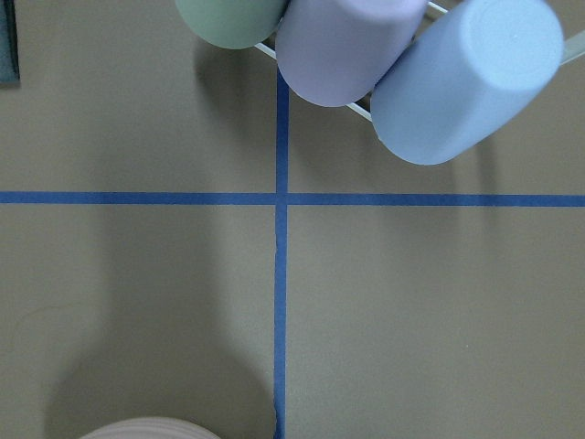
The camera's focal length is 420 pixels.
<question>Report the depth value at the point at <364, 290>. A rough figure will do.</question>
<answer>about 361 millimeters</answer>
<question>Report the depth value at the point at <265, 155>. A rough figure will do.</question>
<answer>about 352 millimeters</answer>
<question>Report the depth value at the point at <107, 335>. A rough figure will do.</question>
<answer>about 359 millimeters</answer>
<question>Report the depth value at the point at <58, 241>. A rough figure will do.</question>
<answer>about 353 millimeters</answer>
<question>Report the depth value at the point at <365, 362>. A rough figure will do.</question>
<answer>about 366 millimeters</answer>
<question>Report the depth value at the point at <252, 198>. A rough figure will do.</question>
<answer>about 354 millimeters</answer>
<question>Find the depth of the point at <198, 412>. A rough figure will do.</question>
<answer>about 365 millimeters</answer>
